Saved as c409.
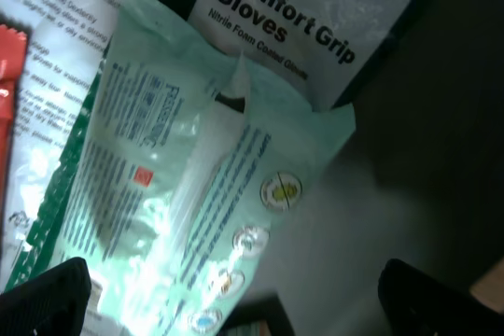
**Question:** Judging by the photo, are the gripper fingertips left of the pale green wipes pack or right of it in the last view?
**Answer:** Right

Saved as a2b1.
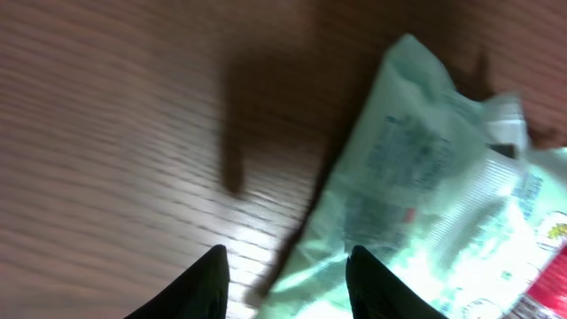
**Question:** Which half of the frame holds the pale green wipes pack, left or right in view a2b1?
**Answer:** Right

